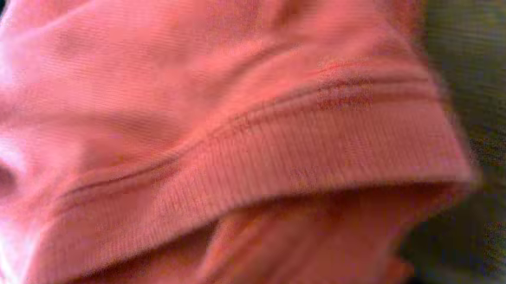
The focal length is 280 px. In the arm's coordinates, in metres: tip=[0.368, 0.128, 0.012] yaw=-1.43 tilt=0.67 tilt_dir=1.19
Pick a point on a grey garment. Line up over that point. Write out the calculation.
Grey garment: at (472, 249)
Spot straight below the gripper: (258, 258)
Offset right in the picture ~ 0.059 m
Offset up in the picture ~ 0.009 m
Picture right, in the arm's axes = (cos(yaw), sin(yaw)) = (cos(-1.43), sin(-1.43)) = (0.140, -0.990)
Picture up, in the arm's axes = (-sin(yaw), cos(yaw)) = (0.990, 0.140)
Move = offset right * picture right + offset up * picture up = 0.059 * (0.140, -0.990) + 0.009 * (0.990, 0.140) = (0.017, -0.057) m
Goal = tip + move = (0.368, 0.128) + (0.017, -0.057) = (0.385, 0.071) m
Distance to move = sqrt(0.017**2 + (-0.057)**2) = 0.059 m
Lined up to begin with (within 0.02 m)? 0.059 >= 0.02, so no
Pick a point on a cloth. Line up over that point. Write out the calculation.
Cloth: at (225, 151)
Spot straight below the gripper: (258, 258)
Offset right in the picture ~ 0.001 m
Offset up in the picture ~ 0.037 m
Picture right, in the arm's axes = (cos(yaw), sin(yaw)) = (cos(-1.43), sin(-1.43)) = (0.140, -0.990)
Picture up, in the arm's axes = (-sin(yaw), cos(yaw)) = (0.990, 0.140)
Move = offset right * picture right + offset up * picture up = 0.001 * (0.140, -0.990) + 0.037 * (0.990, 0.140) = (0.037, 0.004) m
Goal = tip + move = (0.368, 0.128) + (0.037, 0.004) = (0.405, 0.132) m
Distance to move = sqrt(0.037**2 + 0.004**2) = 0.037 m
Lined up to begin with (within 0.02 m)? 0.037 >= 0.02, so no
